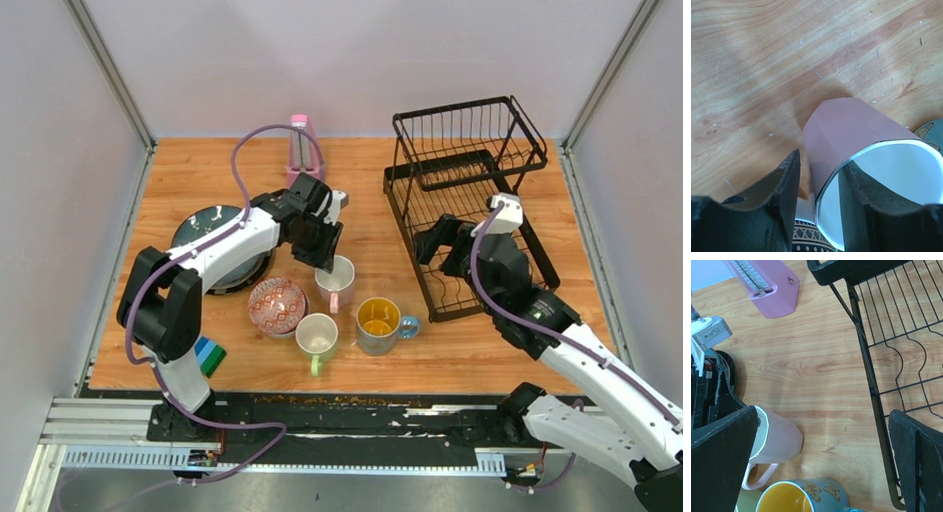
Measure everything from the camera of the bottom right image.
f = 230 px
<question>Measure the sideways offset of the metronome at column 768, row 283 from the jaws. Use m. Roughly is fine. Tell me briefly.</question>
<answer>Best guess: 0.13 m left.</answer>
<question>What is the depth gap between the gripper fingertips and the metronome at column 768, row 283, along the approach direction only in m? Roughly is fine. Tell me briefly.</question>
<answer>0.40 m more.</answer>
